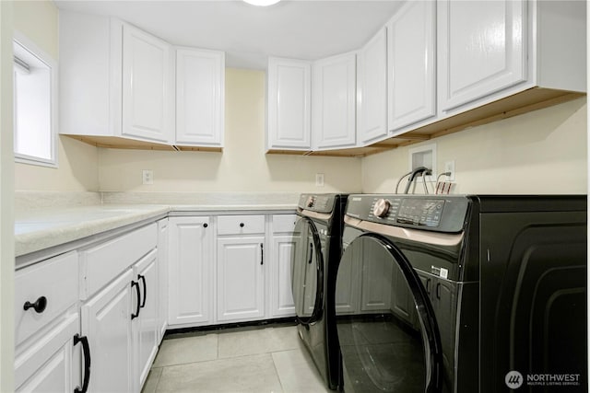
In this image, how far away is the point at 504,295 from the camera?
24.9 inches

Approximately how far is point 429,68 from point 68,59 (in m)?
2.16

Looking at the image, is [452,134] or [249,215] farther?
[249,215]

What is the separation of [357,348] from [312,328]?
579 mm

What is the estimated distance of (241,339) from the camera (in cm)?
196

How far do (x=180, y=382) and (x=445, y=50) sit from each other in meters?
2.14

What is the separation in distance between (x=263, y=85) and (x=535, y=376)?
2587 mm

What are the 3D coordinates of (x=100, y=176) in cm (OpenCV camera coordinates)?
(-158, -16, 232)

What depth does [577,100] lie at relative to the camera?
3.59 ft

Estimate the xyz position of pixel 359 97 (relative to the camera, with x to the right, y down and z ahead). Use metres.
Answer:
(0.50, -0.78, 2.24)

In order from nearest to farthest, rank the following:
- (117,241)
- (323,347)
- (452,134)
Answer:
(117,241) → (323,347) → (452,134)

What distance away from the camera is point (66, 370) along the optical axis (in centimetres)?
69

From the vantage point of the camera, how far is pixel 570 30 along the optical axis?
39.6 inches

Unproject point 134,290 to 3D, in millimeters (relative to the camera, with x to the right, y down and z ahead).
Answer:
(-686, 401, 1224)

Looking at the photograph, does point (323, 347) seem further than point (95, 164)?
No

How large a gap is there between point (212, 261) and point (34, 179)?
3.59 feet

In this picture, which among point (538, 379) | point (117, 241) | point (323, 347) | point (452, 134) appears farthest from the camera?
point (452, 134)

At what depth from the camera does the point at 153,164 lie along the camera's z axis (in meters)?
2.42

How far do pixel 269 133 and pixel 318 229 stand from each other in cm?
116

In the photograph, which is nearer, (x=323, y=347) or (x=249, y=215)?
(x=323, y=347)

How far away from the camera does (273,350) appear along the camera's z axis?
183 cm

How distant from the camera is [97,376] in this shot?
2.79 feet

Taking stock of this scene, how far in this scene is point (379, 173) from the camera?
8.37 ft
